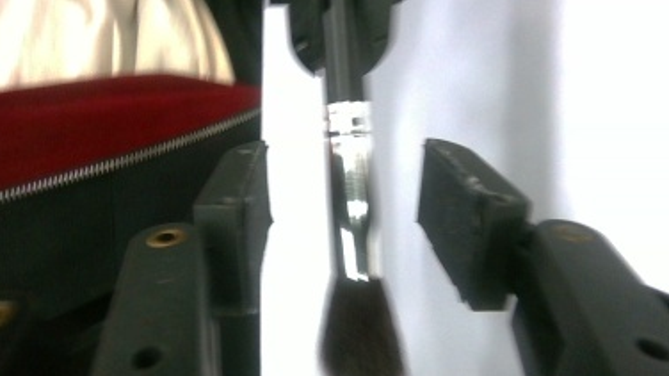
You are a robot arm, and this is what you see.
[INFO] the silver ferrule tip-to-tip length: 4.4 cm
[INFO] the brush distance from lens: 9.2 cm
